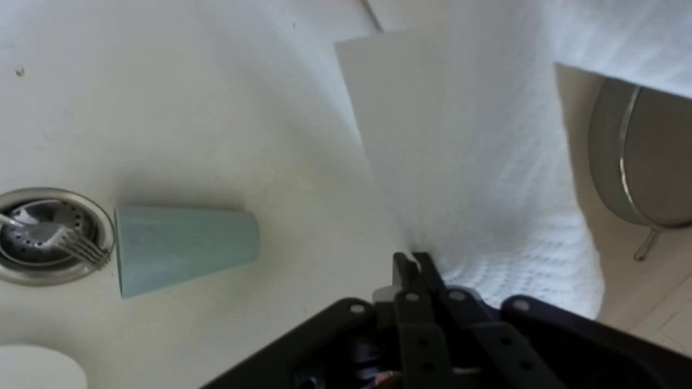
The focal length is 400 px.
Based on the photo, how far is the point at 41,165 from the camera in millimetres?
363

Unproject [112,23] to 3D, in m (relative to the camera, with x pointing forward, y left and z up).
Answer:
(0.323, 0.192, 0.141)

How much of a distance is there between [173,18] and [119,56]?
0.057 meters

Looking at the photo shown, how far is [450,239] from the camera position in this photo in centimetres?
16.4

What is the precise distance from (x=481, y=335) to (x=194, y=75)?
359 mm

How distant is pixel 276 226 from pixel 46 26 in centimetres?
29.0

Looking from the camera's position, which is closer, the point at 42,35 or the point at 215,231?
the point at 42,35

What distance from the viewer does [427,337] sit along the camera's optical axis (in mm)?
90

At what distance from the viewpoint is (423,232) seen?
157mm

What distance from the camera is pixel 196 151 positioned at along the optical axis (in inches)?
16.32

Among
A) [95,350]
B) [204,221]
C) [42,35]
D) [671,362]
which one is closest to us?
[671,362]

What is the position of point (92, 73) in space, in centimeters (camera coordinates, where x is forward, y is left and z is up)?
(33.8, 21.8, 10.5)

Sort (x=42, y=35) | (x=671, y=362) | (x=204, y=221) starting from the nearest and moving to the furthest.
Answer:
(x=671, y=362) < (x=42, y=35) < (x=204, y=221)

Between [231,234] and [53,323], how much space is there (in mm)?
227

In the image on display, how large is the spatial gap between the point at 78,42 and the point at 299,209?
271 mm

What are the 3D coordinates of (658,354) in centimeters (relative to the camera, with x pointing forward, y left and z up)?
(9.2, -7.2, -3.7)

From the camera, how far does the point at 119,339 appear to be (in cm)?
48.4

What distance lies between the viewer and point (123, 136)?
0.379 meters

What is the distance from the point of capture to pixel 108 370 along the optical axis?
49.2cm

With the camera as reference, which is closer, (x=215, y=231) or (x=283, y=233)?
(x=215, y=231)

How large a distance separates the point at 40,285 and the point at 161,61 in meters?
0.268

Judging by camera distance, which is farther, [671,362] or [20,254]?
[20,254]

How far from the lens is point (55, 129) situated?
0.352 meters
